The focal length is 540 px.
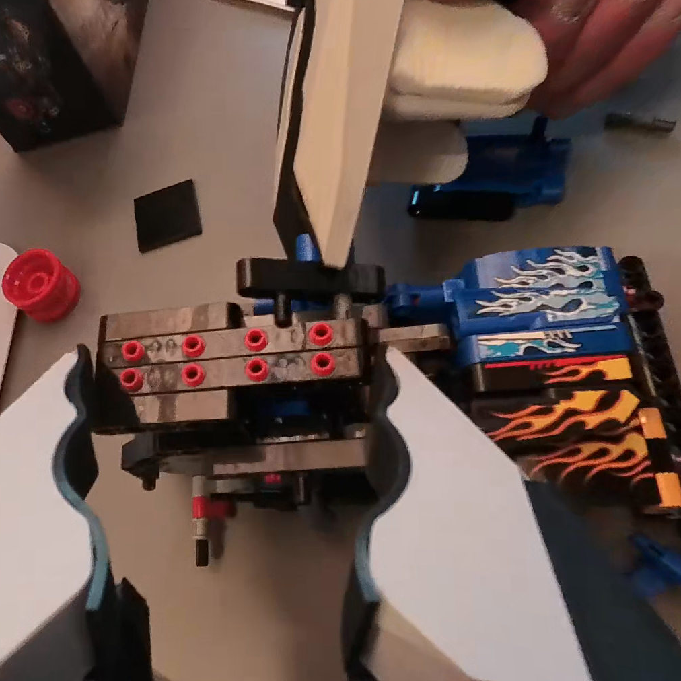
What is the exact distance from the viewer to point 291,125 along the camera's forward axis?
0.166 m

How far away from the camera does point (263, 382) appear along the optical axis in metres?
0.131

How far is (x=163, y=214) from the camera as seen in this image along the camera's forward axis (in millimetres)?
265

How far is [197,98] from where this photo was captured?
0.979 feet

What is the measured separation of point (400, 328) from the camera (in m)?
0.155

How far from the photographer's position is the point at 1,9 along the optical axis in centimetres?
23.4

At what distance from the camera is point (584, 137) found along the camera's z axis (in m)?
0.257

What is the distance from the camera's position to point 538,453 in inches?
5.74
